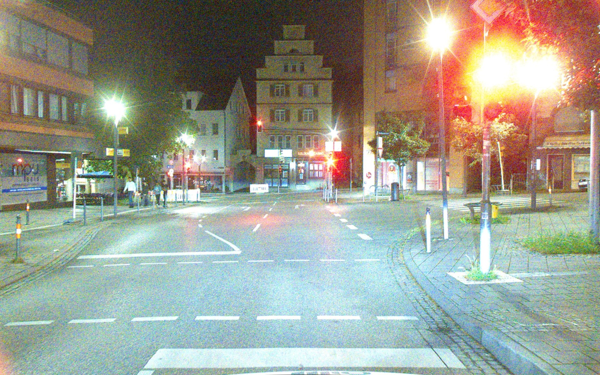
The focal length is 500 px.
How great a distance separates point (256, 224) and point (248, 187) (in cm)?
5231

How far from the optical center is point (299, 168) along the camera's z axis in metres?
64.7

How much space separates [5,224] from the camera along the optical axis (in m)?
19.6

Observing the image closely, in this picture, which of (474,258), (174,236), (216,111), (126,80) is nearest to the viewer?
(474,258)

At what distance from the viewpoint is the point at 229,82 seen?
65770 millimetres

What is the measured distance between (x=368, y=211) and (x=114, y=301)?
18413 mm

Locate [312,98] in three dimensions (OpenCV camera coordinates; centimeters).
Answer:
(89, -1023, 6289)

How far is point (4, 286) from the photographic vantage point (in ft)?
26.2

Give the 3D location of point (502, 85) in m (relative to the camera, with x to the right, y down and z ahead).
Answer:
(2.92, -1.40, 7.45)

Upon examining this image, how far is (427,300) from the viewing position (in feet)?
22.1

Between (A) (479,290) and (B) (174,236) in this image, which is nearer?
(A) (479,290)

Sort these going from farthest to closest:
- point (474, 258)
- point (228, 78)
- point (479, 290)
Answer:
point (228, 78), point (474, 258), point (479, 290)

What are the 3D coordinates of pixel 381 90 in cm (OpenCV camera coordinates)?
(631, -737, 4165)

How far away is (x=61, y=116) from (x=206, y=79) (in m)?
39.4

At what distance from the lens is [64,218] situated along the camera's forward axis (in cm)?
2280

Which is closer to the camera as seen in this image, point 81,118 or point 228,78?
point 81,118

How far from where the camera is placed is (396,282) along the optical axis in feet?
25.7

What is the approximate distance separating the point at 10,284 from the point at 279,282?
4335 millimetres

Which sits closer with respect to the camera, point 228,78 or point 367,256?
point 367,256

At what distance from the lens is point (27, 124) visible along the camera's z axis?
25.1 meters

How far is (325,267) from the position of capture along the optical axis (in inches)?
358

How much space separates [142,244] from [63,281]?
478 cm

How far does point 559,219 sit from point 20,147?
68.5 ft
